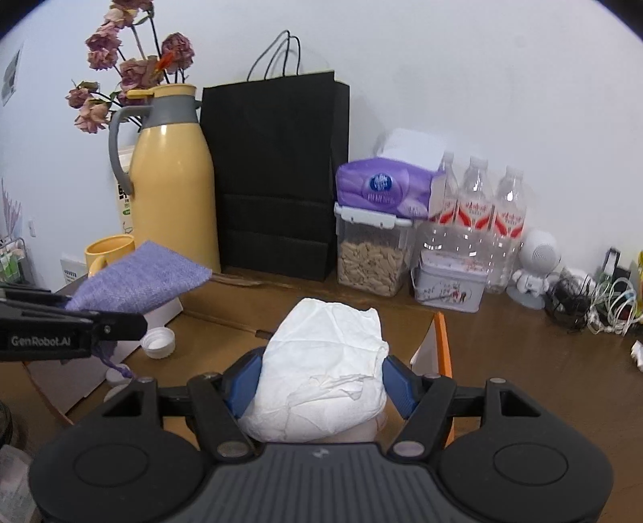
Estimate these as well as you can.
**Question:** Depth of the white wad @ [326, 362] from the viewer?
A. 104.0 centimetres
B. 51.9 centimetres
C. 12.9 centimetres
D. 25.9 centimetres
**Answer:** C

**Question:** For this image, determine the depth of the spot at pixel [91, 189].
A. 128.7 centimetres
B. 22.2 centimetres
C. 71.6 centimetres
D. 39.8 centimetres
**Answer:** C

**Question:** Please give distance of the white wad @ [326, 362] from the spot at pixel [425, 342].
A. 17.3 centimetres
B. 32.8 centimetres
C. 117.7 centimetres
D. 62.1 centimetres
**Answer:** A

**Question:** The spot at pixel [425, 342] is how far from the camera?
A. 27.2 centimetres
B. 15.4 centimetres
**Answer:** A

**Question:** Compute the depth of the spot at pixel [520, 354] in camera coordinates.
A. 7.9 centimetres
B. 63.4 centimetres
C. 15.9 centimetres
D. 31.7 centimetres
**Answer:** D

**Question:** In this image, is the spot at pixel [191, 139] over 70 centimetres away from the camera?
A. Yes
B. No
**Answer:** B

